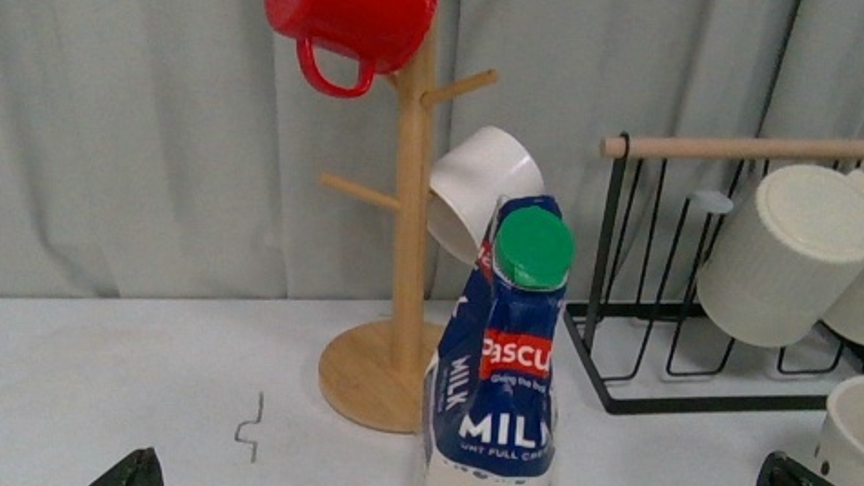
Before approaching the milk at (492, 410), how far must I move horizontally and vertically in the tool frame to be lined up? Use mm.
It's 39 millimeters to the right and 124 millimeters down in the gripper's frame.
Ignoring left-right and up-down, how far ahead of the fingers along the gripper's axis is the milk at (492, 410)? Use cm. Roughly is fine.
Something like 17 centimeters.
